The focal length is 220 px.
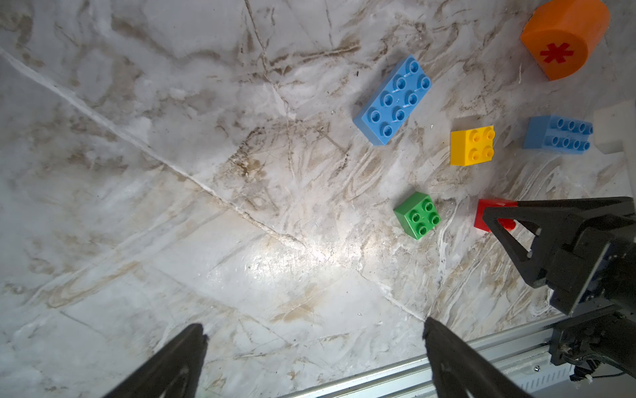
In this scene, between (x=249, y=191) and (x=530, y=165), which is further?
(x=530, y=165)

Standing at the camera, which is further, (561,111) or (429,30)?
(561,111)

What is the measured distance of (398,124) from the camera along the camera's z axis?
193mm

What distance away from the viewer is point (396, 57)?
0.654 ft

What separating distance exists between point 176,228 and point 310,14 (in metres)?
0.20

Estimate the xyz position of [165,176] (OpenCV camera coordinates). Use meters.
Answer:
(-0.120, -0.023, 0.180)

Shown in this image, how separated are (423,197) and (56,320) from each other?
339 mm

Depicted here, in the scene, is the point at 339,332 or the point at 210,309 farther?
the point at 339,332

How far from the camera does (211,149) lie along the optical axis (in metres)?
0.18

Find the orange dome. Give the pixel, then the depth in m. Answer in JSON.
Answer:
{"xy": [564, 37], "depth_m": 0.201}

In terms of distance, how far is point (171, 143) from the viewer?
17.6 cm

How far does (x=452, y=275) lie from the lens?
0.889 feet

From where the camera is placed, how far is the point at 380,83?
0.661 feet

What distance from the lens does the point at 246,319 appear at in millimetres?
223

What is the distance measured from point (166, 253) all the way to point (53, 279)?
8.5 centimetres

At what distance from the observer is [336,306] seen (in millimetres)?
244

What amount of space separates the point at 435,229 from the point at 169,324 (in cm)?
28.5

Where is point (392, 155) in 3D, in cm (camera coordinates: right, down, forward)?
(7.7, -4.7, 22.0)
